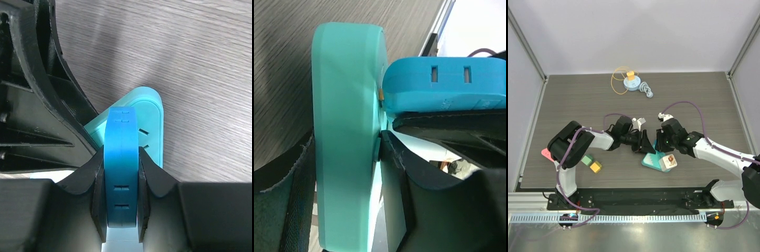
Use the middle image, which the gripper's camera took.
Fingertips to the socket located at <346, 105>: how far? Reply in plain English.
The socket located at <346, 105> is located 37 mm from the end effector's fingertips.
